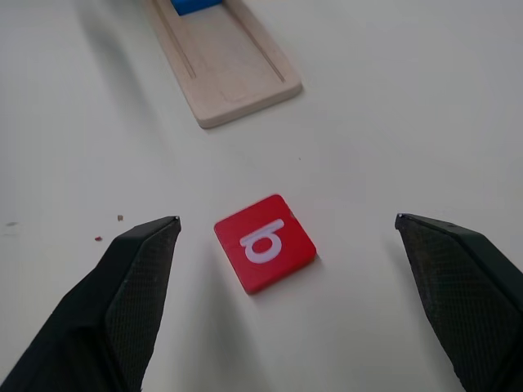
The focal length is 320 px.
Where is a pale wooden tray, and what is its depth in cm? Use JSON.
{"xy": [233, 73], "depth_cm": 18.5}
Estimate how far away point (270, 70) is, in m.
0.185
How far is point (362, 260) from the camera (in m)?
0.133
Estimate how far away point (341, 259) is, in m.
0.134
